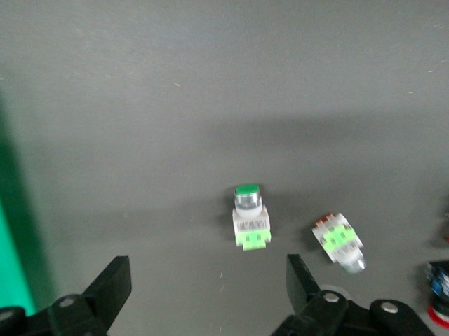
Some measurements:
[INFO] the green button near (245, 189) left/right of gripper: right
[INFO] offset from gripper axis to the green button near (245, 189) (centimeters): right by 3.0 / up by 3.3
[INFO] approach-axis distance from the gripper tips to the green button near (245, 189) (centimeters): 12.0
